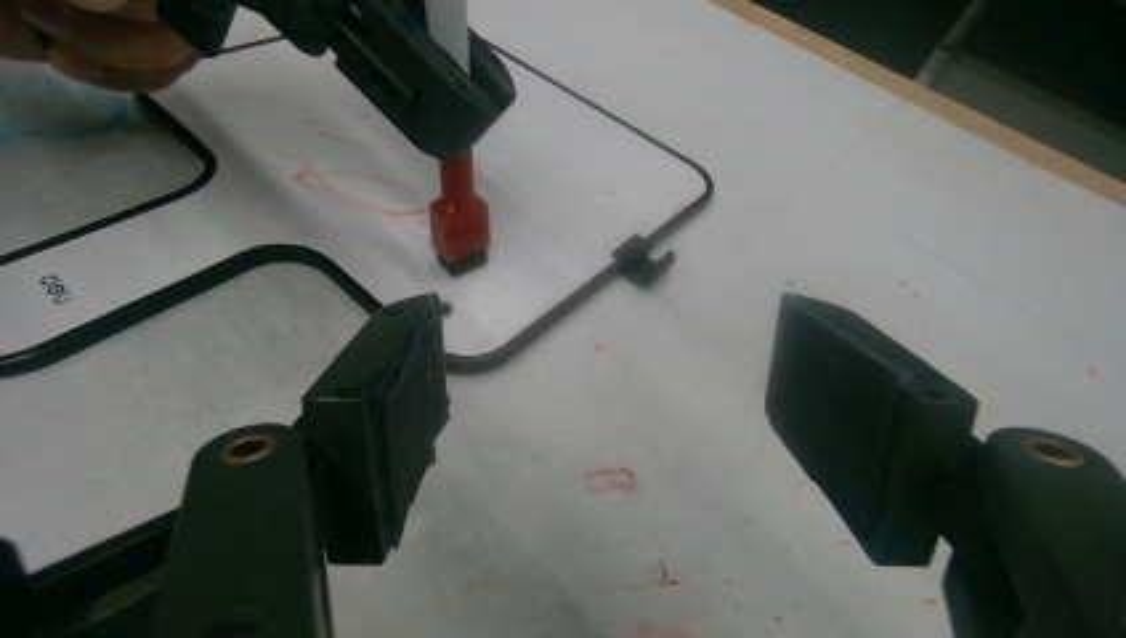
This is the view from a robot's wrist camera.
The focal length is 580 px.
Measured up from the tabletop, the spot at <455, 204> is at three centimetres.
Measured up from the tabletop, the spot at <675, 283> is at zero centimetres.
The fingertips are six centimetres off the tabletop.
